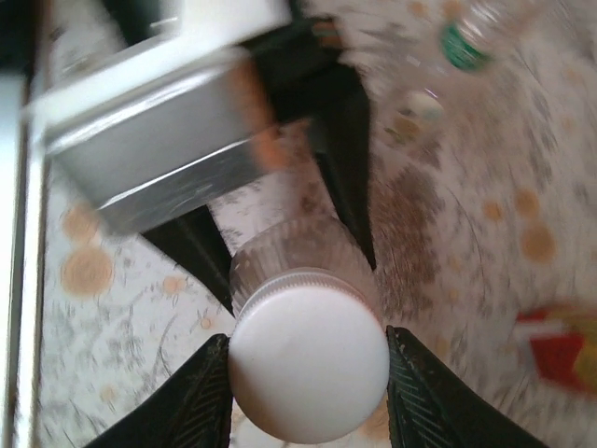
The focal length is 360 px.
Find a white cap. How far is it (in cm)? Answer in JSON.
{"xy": [308, 364], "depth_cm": 8.6}
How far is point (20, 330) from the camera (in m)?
0.272
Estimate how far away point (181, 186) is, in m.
0.070
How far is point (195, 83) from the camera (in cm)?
6.2
